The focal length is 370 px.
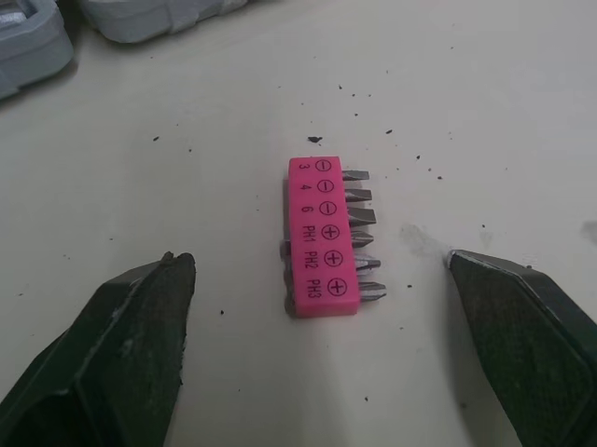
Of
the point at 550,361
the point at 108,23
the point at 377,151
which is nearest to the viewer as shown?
the point at 550,361

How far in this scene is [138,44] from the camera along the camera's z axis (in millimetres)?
151

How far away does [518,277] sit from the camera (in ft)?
0.233

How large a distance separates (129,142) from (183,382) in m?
0.081

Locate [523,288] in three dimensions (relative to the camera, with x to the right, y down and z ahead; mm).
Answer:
(43, 12, 69)

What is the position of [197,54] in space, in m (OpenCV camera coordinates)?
(-0.041, -0.069, 0.148)

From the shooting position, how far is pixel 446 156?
0.388 ft

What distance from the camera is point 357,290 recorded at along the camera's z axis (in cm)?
8.9

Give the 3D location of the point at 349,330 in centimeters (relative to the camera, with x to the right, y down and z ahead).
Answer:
(1.3, 2.7, 9.2)

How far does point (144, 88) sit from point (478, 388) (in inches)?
5.71

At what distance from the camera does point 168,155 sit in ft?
0.397

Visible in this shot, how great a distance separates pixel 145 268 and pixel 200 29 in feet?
0.396

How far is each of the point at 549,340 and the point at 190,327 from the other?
0.249ft

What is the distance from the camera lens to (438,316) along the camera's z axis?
9.4 cm

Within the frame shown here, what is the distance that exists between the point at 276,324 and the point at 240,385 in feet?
0.053

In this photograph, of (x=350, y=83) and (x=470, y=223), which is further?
(x=350, y=83)

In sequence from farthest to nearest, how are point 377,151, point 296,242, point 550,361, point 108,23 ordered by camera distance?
1. point 108,23
2. point 377,151
3. point 296,242
4. point 550,361

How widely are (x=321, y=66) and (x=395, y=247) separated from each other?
0.082 metres

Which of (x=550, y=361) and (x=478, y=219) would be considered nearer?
(x=550, y=361)

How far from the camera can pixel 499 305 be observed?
0.249 feet

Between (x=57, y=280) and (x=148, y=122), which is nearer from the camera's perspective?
(x=57, y=280)

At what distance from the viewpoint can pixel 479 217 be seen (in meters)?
0.106

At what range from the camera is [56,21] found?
0.129 meters
